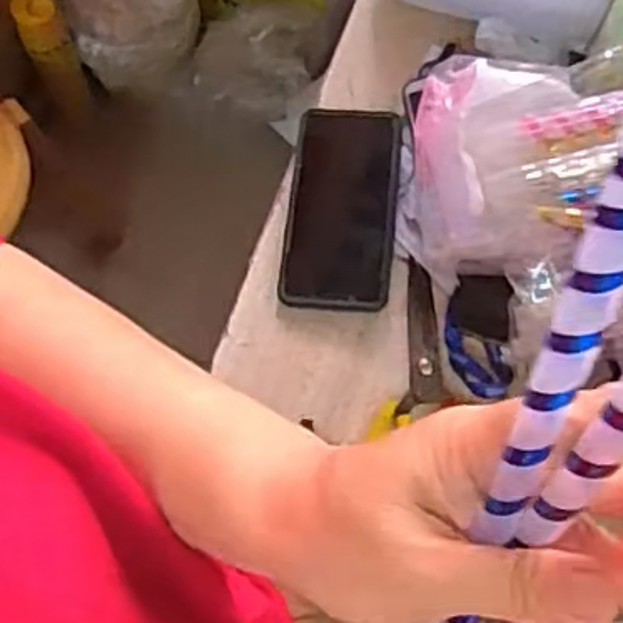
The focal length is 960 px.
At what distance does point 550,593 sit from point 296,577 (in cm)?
7.7

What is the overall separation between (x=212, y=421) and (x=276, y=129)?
1137 millimetres

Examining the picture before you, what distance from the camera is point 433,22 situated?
71.9 centimetres

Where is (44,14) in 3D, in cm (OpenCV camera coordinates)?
(-37.5, -41.7, 132.7)

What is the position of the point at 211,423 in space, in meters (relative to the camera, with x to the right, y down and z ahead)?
(-0.035, 0.039, 0.349)

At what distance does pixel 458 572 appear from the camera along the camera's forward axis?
0.28m

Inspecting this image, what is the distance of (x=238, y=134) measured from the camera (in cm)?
143.9

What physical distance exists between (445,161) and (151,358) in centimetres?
29.2

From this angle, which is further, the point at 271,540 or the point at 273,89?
the point at 273,89

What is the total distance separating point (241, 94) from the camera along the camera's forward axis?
143.0 cm

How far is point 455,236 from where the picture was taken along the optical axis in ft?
1.92

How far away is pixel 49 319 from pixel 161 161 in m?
1.08

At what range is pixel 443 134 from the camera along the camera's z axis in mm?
606

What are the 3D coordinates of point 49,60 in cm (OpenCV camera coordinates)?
(-37.6, -36.0, 136.3)

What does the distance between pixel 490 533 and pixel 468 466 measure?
0.071ft

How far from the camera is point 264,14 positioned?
1.44 m

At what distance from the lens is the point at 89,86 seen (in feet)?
4.74

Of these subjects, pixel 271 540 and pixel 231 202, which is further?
pixel 231 202

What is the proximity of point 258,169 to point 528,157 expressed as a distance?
0.91 meters

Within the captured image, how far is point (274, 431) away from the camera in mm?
349
